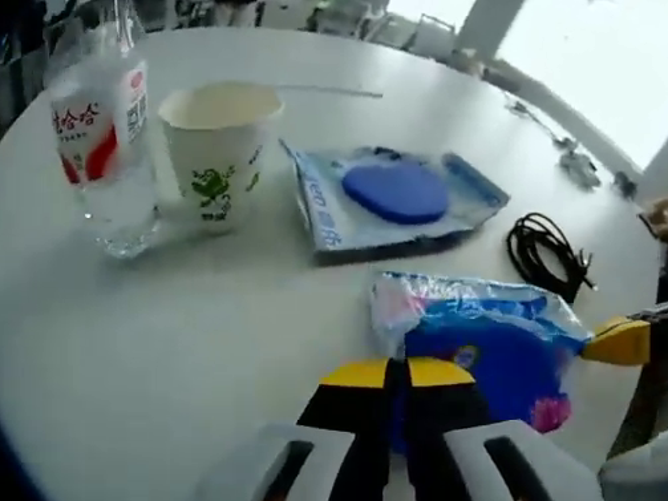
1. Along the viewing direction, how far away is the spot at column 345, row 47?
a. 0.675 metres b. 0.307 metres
a. 0.675 metres
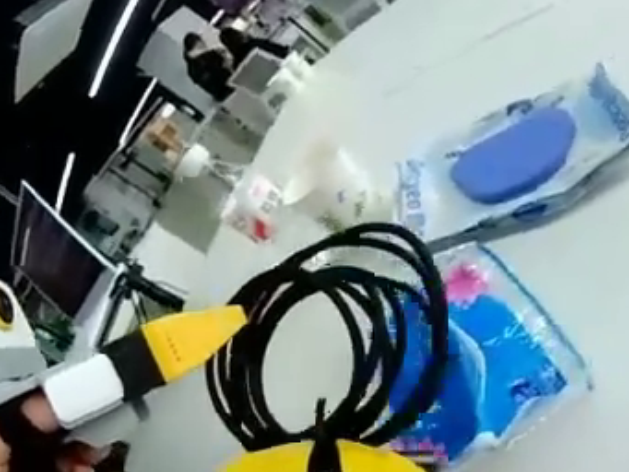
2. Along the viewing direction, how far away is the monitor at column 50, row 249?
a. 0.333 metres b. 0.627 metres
b. 0.627 metres
